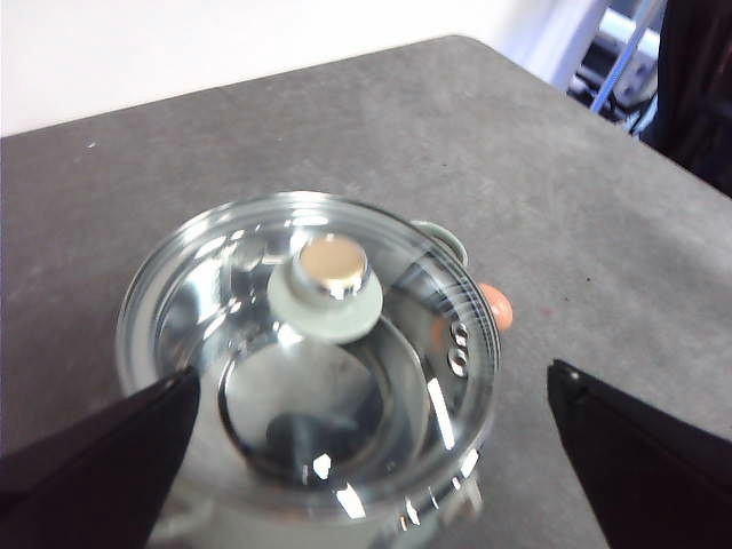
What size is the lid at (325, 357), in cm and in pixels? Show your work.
Physical span ≈ 23.6 cm
Endpoints: (119, 320), (491, 387)
Apparent span = sqrt((491 - 119)^2 + (387 - 320)^2) = 378 px
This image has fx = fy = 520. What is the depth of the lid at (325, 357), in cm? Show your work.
Depth = focal length * physical span / apparent span = 520 * 23.6 / 378 = 32.5 cm
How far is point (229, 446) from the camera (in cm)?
36.8
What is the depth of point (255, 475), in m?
0.363
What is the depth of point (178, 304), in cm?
35.4
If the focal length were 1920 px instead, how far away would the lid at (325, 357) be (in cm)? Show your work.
Depth = focal length * physical span / apparent span = 1920 * 23.6 / 378 = 119.9 cm
